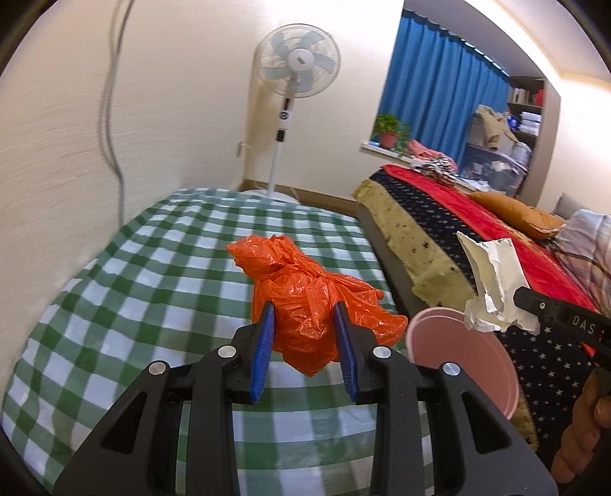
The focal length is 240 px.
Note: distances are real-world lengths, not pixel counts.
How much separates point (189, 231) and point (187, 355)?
24.9 centimetres

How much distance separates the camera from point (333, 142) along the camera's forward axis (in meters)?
1.444

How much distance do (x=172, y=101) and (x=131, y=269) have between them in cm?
37.2

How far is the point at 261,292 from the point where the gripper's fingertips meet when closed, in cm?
2.7

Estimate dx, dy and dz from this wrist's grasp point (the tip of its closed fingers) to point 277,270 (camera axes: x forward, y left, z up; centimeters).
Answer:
(1.2, 1.7, 2.2)

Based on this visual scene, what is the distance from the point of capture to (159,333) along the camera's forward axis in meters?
0.207

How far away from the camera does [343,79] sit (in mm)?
1212

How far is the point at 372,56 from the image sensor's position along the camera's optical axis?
44.33 inches

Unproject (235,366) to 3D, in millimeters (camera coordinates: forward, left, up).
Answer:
(72, 24, -41)

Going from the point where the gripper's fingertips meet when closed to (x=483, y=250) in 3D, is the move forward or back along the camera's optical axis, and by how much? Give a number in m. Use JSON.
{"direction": "forward", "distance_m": 0.035}

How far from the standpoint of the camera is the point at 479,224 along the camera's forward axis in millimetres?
474

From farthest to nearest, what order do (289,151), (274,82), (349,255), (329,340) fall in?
1. (289,151)
2. (274,82)
3. (349,255)
4. (329,340)

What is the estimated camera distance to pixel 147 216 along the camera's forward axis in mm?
386

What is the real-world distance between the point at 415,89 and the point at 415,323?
7.811 feet

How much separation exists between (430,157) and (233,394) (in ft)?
6.447

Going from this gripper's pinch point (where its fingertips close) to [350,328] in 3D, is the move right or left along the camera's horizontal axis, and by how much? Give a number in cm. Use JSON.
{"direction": "right", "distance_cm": 1.9}

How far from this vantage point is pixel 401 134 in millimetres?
1684

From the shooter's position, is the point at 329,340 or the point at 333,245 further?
the point at 333,245

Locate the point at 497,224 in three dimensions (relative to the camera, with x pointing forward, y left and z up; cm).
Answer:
(53.5, -57.6, 7.6)

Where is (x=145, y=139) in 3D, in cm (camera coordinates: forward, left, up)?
(33.3, 30.4, 20.8)

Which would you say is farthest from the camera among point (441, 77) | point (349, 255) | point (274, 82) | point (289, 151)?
point (441, 77)

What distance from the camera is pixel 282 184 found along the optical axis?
1.563 m

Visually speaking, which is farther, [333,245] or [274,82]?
[274,82]

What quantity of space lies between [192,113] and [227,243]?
1.329ft

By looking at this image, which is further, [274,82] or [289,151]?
[289,151]

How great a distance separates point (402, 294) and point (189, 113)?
0.809 meters

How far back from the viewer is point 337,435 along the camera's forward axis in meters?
0.160
